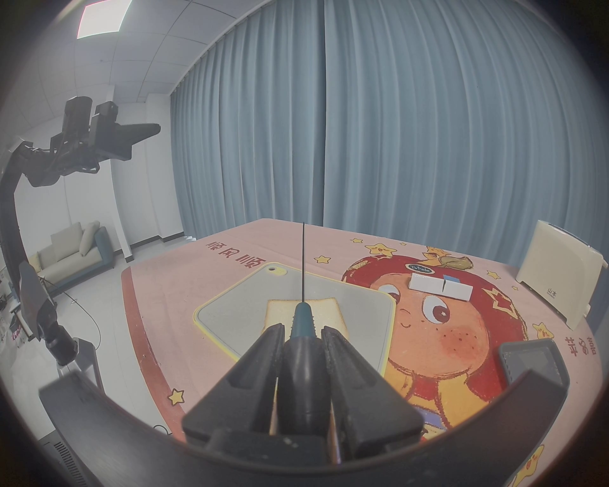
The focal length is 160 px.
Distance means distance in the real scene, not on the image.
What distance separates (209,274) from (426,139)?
1.086m

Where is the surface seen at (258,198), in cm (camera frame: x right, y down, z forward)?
(-39.4, -39.1, 140.4)

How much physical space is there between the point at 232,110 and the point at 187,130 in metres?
1.065

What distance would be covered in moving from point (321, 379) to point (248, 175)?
1578 mm

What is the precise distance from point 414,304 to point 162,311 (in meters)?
0.402

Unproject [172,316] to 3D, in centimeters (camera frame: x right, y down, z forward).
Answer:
(-20.0, 11.2, 19.8)

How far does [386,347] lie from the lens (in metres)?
0.158

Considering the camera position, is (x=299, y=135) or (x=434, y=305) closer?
(x=434, y=305)

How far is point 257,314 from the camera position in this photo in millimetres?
215

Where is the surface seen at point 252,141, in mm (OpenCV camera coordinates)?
(-446, -882, 1256)

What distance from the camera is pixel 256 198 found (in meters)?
1.421

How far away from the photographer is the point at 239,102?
1.154 meters

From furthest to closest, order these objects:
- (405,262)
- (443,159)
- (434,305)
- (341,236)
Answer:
(443,159) → (341,236) → (405,262) → (434,305)

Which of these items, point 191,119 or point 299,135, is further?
point 191,119

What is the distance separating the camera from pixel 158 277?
29.1 centimetres

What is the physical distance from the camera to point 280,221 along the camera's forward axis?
682 millimetres

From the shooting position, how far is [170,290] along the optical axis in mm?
254

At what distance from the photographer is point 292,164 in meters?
1.085

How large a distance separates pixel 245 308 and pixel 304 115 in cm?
117.5

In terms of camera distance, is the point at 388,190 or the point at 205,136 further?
the point at 205,136

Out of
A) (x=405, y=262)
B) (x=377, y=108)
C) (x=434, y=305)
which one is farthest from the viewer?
(x=377, y=108)

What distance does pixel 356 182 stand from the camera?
914 mm

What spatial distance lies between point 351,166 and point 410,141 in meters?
0.365
